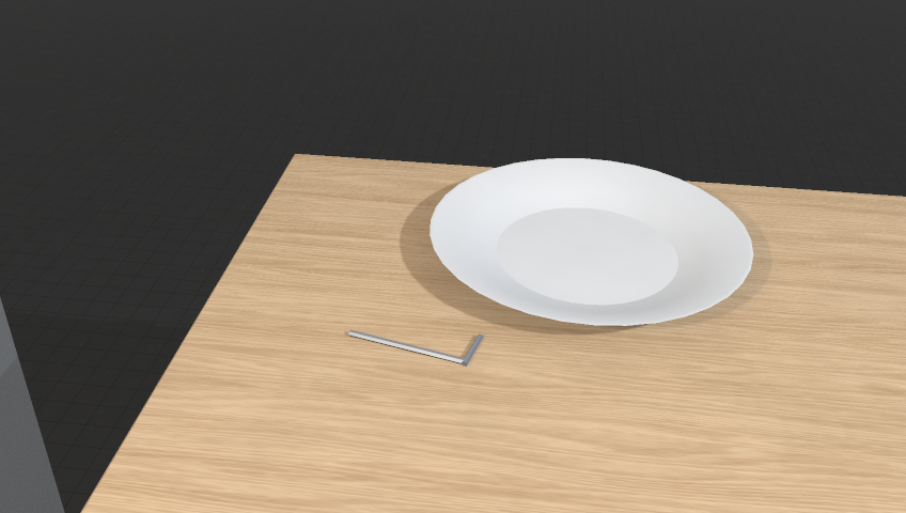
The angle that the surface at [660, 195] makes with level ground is 25 degrees.
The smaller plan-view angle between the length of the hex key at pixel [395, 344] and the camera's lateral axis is 21 degrees.
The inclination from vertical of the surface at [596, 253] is 90 degrees.
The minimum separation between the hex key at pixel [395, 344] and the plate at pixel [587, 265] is 0.025m.
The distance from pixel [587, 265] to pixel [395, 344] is 0.172m.
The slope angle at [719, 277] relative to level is 25 degrees.
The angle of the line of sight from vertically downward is 57 degrees.
